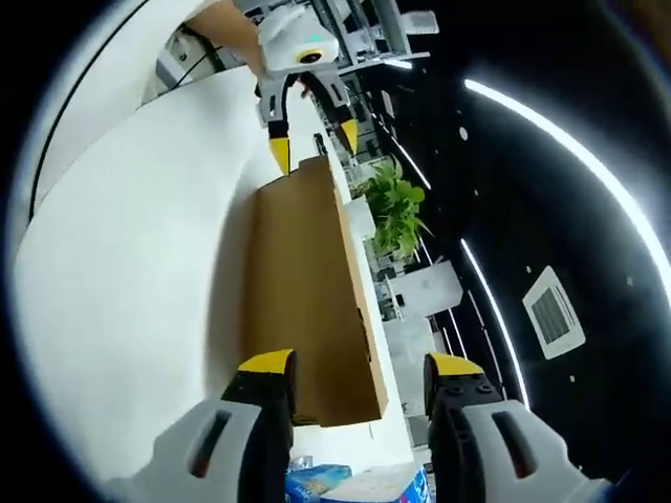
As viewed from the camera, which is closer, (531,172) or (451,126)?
(531,172)

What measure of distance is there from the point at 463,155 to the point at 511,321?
2.86m

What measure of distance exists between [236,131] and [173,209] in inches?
7.73

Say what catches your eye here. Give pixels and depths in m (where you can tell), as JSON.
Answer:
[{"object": "blue packet", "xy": [315, 479]}, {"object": "green potted plant", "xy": [397, 209], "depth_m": 0.750}]

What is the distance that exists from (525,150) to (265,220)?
2.63m

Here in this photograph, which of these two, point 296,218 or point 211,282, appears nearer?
point 211,282

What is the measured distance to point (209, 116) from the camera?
195 millimetres

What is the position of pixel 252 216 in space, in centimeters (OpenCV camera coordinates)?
(-12.9, -4.9, 25.7)

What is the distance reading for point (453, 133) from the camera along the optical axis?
3019 millimetres

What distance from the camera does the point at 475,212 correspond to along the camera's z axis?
3370 mm

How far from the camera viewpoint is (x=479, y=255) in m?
3.68

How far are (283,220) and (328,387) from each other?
0.18m

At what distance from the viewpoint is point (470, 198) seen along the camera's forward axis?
3.38m

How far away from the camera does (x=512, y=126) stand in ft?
5.42

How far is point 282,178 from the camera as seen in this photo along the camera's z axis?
28.2cm

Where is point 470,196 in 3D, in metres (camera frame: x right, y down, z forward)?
(2.030, -1.019, 3.362)

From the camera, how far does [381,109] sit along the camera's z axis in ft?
16.02

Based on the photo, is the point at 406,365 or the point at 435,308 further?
the point at 435,308
